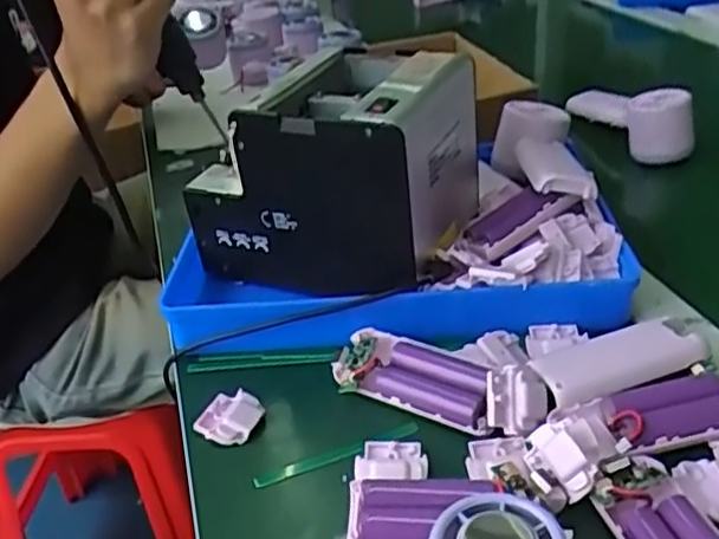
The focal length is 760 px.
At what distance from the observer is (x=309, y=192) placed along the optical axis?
49.0 centimetres

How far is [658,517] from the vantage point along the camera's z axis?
13.82 inches

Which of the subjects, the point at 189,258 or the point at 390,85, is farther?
the point at 189,258

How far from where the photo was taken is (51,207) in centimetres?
66.4

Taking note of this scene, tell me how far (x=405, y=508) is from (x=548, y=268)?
0.20m

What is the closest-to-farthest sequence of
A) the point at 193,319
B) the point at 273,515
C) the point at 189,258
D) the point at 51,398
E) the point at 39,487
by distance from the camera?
the point at 273,515 < the point at 193,319 < the point at 189,258 < the point at 51,398 < the point at 39,487

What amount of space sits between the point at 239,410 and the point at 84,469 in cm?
102.4

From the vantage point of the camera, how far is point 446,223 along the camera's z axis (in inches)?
20.55

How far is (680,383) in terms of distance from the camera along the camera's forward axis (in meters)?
0.42

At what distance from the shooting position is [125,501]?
54.39 inches

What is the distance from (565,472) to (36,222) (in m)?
0.51

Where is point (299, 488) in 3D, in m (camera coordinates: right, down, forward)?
(-0.032, 0.119, 0.412)

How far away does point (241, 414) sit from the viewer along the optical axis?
1.473 feet

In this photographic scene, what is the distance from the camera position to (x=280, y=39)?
3.284ft

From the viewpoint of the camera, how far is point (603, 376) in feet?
1.43

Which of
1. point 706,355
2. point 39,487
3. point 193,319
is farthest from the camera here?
point 39,487

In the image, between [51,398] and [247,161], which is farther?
[51,398]

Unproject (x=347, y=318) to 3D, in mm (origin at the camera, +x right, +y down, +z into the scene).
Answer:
(-8, 31, 483)

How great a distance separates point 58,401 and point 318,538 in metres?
0.49

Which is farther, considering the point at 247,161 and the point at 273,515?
the point at 247,161

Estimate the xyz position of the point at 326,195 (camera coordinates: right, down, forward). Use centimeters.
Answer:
(-2.1, -4.8, 48.9)

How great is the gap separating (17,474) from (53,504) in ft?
0.31

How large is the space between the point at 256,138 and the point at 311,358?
0.480ft
